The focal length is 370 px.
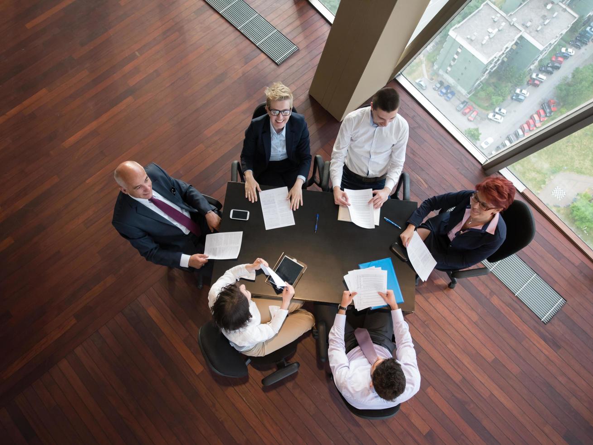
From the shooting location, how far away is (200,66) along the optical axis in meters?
4.51

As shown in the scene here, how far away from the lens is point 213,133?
4.24 metres

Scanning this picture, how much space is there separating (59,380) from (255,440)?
1851 millimetres

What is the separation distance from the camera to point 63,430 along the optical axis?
10.3ft

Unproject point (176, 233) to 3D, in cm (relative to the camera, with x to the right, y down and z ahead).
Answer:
(-96, 9, 294)

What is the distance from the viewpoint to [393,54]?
12.6ft

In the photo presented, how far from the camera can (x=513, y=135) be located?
3.94m

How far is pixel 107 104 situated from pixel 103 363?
286 centimetres

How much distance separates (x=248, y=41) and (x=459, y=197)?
3.35 m

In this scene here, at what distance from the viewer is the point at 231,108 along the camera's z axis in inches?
171

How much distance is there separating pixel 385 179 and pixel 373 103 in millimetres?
797

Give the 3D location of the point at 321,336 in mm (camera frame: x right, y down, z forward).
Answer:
(183, 833, 2703)

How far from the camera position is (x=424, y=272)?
2.68 meters

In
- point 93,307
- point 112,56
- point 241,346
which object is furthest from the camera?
point 112,56

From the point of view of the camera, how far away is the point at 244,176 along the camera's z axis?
3.03 m

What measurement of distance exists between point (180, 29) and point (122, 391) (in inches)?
165

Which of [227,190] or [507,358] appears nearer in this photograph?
[227,190]

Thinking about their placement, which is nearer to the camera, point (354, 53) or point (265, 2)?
point (354, 53)

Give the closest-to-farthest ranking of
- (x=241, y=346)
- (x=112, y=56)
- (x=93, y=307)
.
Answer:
(x=241, y=346)
(x=93, y=307)
(x=112, y=56)

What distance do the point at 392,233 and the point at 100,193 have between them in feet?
10.1

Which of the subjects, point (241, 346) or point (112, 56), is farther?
point (112, 56)

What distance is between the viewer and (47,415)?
318 cm

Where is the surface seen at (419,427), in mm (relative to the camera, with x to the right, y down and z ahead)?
(1096, 1829, 3323)
